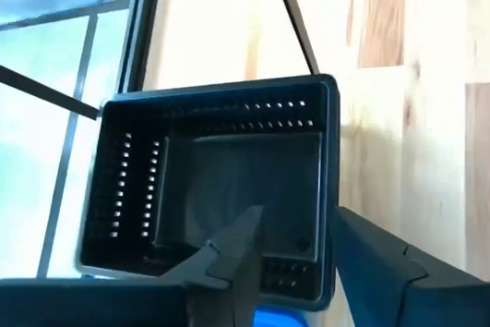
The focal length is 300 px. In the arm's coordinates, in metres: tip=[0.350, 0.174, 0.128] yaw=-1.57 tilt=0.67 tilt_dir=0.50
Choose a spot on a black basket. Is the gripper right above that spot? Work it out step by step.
Black basket: at (238, 175)
Going straight down, the gripper lands at: (352, 230)
Gap right in the picture ≈ -0.083 m
Gap up in the picture ≈ 0.043 m
Picture right, in the arm's axes = (cos(yaw), sin(yaw)) = (cos(-1.57), sin(-1.57)) = (0.001, -1.000)
Picture up, in the arm's axes = (-sin(yaw), cos(yaw)) = (1.000, 0.001)
Move = gap right * picture right + gap up * picture up = -0.083 * (0.001, -1.000) + 0.043 * (1.000, 0.001) = (0.043, 0.083) m
Goal = tip + move = (0.350, 0.174) + (0.043, 0.083) = (0.393, 0.257) m
Distance to move = sqrt(0.043^2 + 0.083^2) = 0.093 m
Lined up (within 0.02 m)? 0.093 >= 0.02, so no
